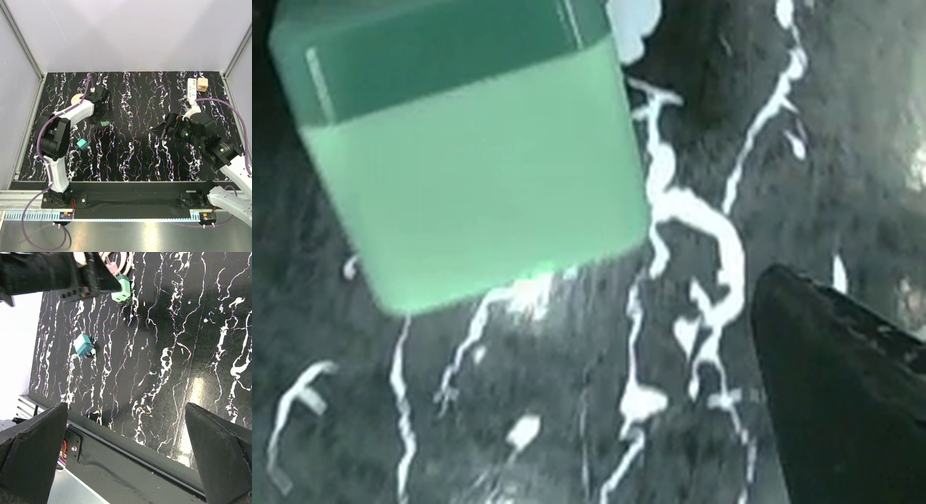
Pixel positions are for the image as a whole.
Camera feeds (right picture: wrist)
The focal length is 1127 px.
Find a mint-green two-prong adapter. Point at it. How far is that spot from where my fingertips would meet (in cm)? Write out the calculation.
Where the fingertips would meet: pixel (481, 297), depth ≈ 14.9 cm
Mint-green two-prong adapter: pixel (466, 113), depth ≈ 13.9 cm
Ahead = object depth − fingertip depth = 13.9 − 14.9 = -1.0 cm
Right of the fingertips ≈ -0.2 cm
Down from the fingertips ≈ -2.4 cm
Straight-line distance = √(ahead² + right² + down²) = √((-1.0)² + (-0.2)² + (-2.4)²) = 2.6 cm
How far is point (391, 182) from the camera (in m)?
0.143
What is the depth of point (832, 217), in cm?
18.2
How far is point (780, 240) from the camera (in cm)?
18.3
